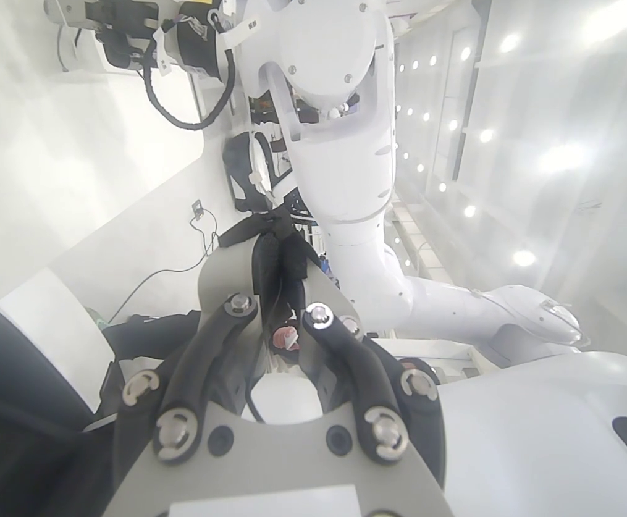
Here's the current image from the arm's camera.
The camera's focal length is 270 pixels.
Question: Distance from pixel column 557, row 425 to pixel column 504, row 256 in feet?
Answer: Estimated: 18.0 feet.

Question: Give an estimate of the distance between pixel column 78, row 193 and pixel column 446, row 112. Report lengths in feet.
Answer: My estimate is 22.3 feet.

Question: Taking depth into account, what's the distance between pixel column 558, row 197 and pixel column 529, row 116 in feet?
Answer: About 4.2 feet.

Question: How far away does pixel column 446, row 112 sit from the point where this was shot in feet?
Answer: About 18.7 feet from the camera.

